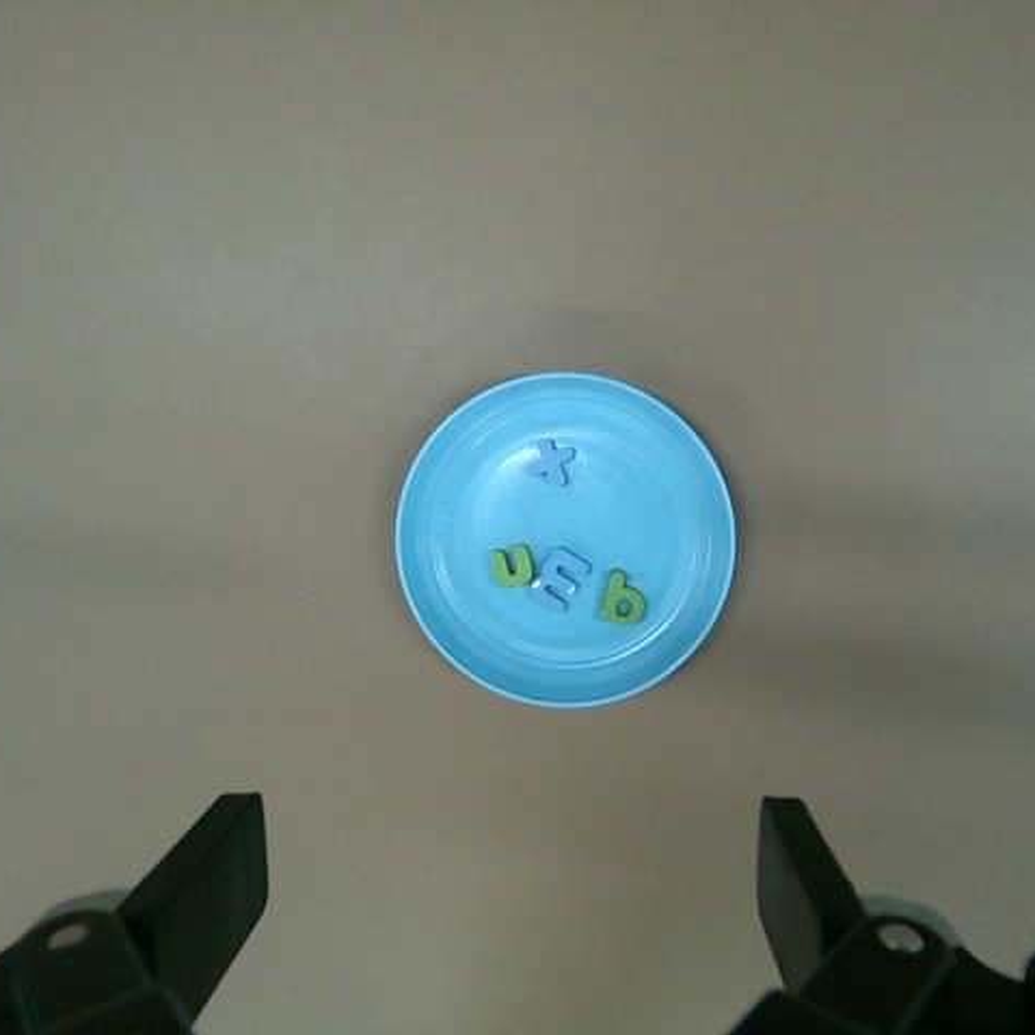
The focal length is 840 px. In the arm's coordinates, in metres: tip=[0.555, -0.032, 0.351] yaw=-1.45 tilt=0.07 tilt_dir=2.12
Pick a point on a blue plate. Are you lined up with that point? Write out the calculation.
Blue plate: at (565, 534)
Spot straight below the gripper: (584, 562)
Error right in the picture ≈ -0.011 m
Error up in the picture ≈ 0.016 m
Picture right, in the arm's axes = (cos(yaw), sin(yaw)) = (cos(-1.45), sin(-1.45)) = (0.121, -0.993)
Picture up, in the arm's axes = (-sin(yaw), cos(yaw)) = (0.993, 0.121)
Move = error right * picture right + error up * picture up = -0.011 * (0.121, -0.993) + 0.016 * (0.993, 0.121) = (0.015, 0.013) m
Target = tip + move = (0.555, -0.032) + (0.015, 0.013) = (0.570, -0.019) m
Length of the move = sqrt(0.015^2 + 0.013^2) = 0.01985 m
Lined up (within 0.02 m)? 0.01985 < 0.02, so yes
